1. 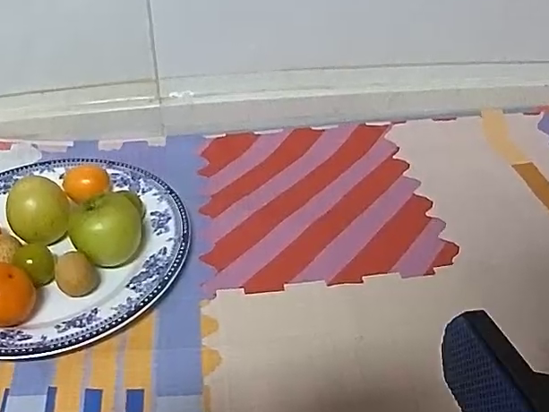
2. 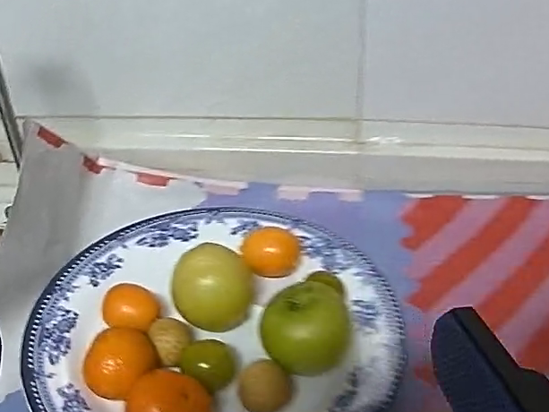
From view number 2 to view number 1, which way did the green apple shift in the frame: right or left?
left
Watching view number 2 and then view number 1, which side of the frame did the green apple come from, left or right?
right
